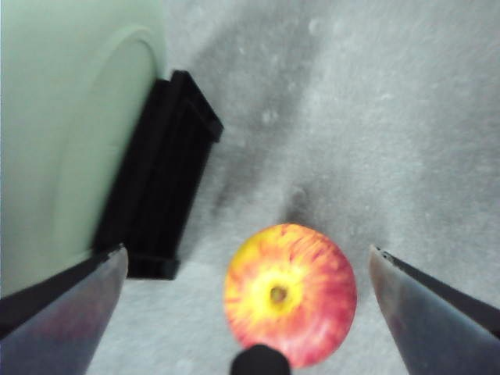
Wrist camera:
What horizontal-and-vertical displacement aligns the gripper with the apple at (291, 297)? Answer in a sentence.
The planar move that aligns the end effector with the apple at (291, 297) is 1.7 cm right and 4.0 cm down.

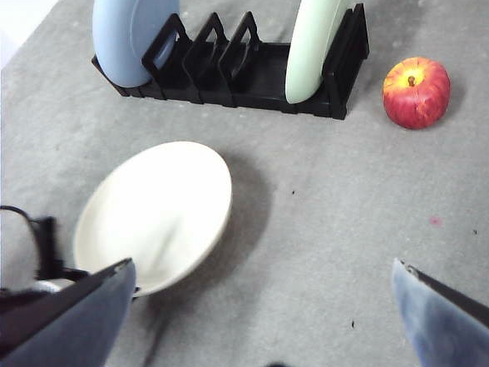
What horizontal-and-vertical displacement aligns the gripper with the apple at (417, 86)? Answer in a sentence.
The planar move that aligns the end effector with the apple at (417, 86) is 15.1 cm right and 3.6 cm up.

